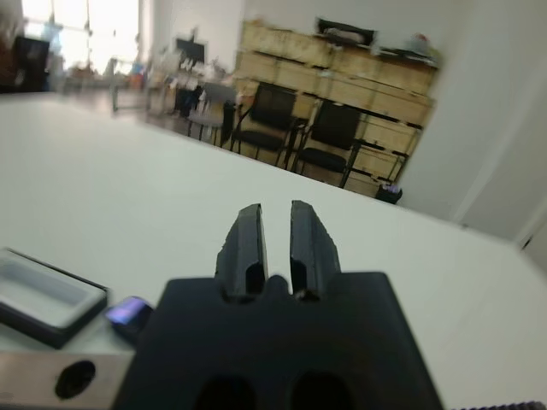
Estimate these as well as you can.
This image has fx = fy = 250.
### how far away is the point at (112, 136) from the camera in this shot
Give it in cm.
I'd estimate 59.0 cm.

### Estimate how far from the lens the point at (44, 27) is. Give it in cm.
Looks like 310.8 cm.

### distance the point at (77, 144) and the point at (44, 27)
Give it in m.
Around 4.410 m, point to point.

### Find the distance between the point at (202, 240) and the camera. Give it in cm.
The point at (202, 240) sits about 33.5 cm away.

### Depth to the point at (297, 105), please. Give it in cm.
280.9 cm, roughly.

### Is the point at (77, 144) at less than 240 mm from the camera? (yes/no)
no

